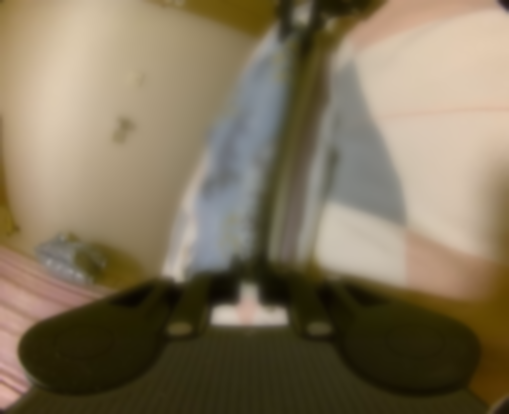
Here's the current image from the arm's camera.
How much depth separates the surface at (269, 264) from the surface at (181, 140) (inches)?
approximately 50.1 inches
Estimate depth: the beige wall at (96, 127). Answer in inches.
approximately 48.0 inches
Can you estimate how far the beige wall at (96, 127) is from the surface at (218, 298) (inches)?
approximately 62.1 inches
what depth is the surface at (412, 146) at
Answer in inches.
approximately 2.9 inches
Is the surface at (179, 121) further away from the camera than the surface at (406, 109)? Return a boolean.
true
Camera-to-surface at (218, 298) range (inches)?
approximately 3.7 inches
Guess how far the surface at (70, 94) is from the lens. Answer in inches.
approximately 41.7 inches
